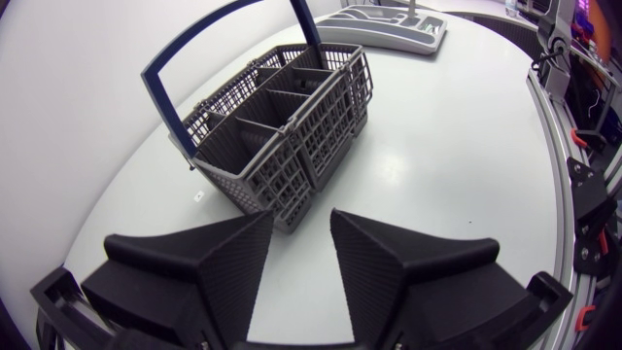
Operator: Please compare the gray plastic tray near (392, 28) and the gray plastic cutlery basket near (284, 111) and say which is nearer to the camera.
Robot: gray plastic cutlery basket
